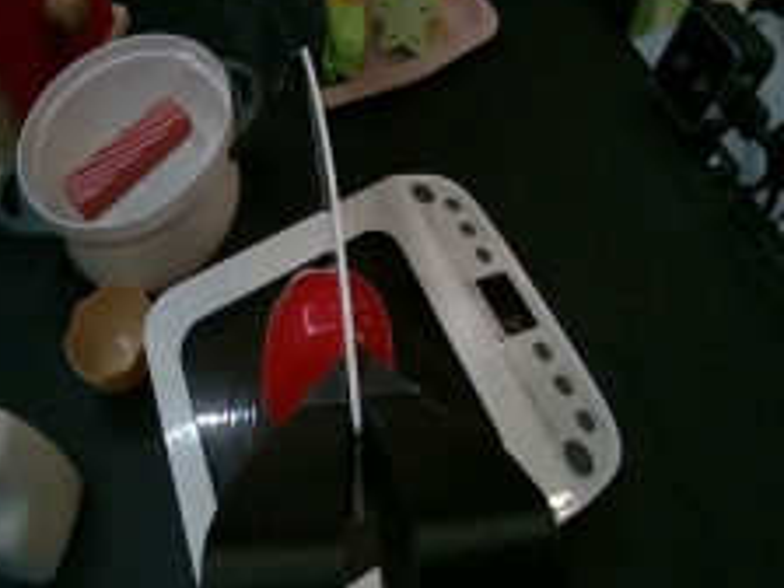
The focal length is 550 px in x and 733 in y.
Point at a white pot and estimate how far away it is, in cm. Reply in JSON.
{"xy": [169, 236], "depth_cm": 25.2}
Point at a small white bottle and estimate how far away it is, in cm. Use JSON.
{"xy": [12, 498], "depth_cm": 19.5}
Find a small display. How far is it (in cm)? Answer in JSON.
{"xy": [505, 302], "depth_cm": 23.3}
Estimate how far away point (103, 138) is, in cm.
30.0
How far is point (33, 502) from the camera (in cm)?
20.1
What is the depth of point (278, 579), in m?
0.071
